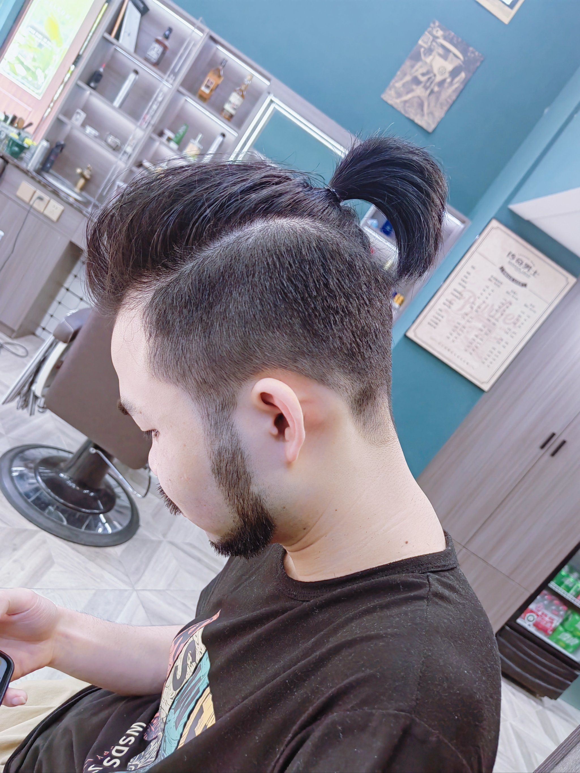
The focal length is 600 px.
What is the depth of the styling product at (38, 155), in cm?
341.6
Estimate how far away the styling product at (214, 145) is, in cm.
359.4
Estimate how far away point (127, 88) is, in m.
3.563
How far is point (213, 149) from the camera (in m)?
3.572
